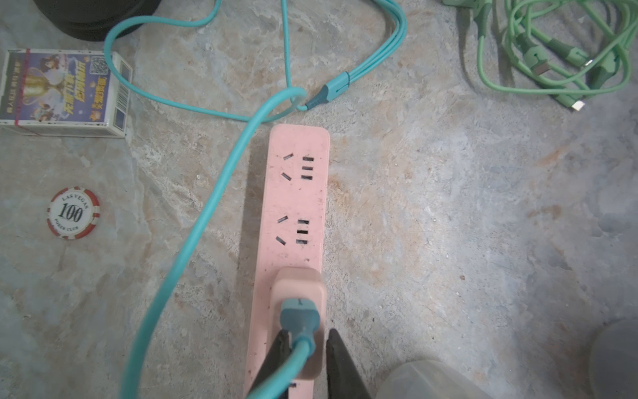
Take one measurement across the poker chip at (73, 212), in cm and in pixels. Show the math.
Real size ≈ 3.7 cm
Edge pixels: (73, 187), (73, 239)
Size in the image = 239 − 187 = 52 px
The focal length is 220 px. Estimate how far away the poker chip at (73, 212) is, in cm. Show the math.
Depth = focal length × real size ÷ size in the image = 220 × 3.7 ÷ 52 = 15.7 cm
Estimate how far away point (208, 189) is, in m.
0.174
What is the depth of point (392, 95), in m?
0.188
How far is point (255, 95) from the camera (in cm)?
18.5
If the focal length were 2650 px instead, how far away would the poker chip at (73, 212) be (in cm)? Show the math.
Depth = focal length × real size ÷ size in the image = 2650 × 3.7 ÷ 52 = 188.6 cm
